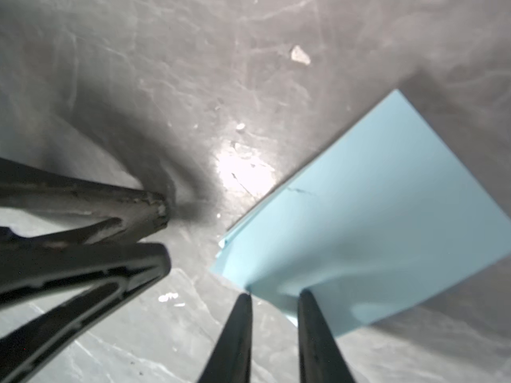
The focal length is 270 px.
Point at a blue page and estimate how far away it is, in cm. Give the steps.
Pixel: (384, 223)
Opposite edges: (285, 313), (462, 164)
Size in pixels = √((462 − 285)² + (313 − 164)²) = 231 px
Actual size ≈ 7.6 cm
Depth = focal length × actual size ÷ size in pixels = 270 × 7.6 ÷ 231 = 8.9 cm
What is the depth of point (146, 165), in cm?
10.3
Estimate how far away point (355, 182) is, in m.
0.081
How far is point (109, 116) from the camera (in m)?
0.102
